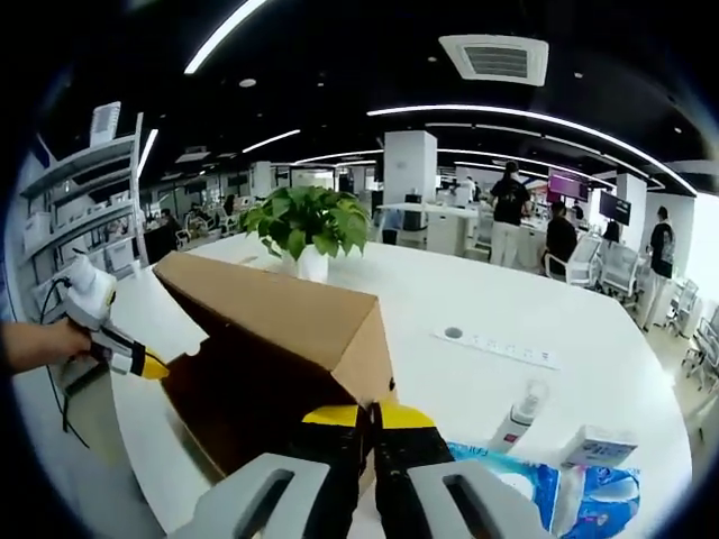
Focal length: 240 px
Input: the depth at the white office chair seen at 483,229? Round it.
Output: 107 inches
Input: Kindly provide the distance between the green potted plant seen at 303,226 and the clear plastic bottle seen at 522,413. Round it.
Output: 24 inches
